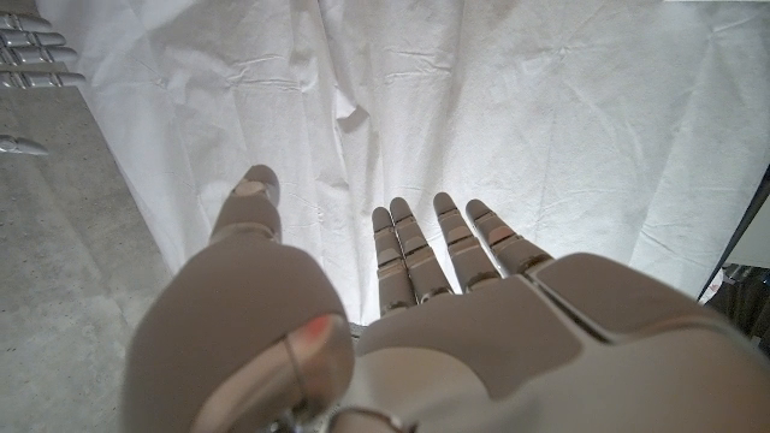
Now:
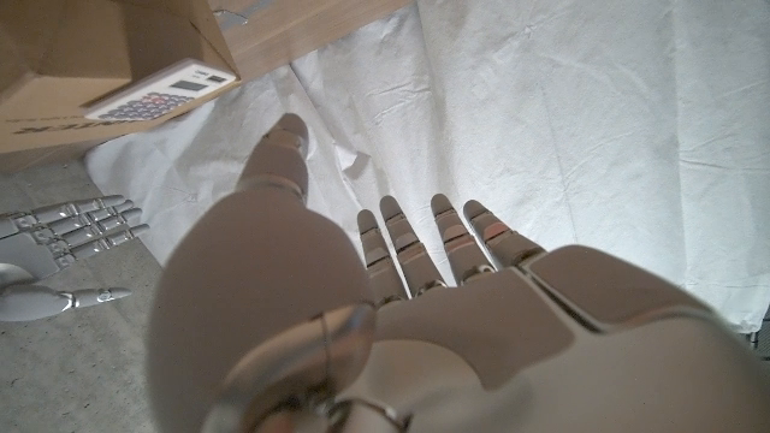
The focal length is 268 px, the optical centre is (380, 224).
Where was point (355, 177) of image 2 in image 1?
[347, 131]
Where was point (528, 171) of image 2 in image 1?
[513, 190]
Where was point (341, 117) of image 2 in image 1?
[351, 60]
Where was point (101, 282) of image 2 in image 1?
[27, 134]
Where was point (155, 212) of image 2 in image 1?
[112, 81]
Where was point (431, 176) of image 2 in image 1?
[423, 159]
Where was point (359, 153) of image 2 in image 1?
[358, 107]
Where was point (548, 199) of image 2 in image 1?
[520, 223]
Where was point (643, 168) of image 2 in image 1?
[608, 227]
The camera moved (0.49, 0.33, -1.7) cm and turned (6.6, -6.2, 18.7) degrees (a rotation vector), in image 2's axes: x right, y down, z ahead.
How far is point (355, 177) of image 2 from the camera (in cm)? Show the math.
In image 1: (347, 131)
Lens distortion: small
Without the rotation = (347, 131) rotated by (-6.6, 6.2, -18.7) degrees = (354, 175)
Shift in y = 175 - 177 = -2 px, too small to triangulate
Depth by eye ≈ 67.5 cm
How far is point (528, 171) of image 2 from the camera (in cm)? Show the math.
In image 1: (513, 190)
Lens distortion: small
Without the rotation = (513, 190) rotated by (-6.6, 6.2, -18.7) degrees = (534, 172)
Shift in x = 534 - 528 = 6 px, too small to triangulate
Depth by eye ≈ 61.0 cm
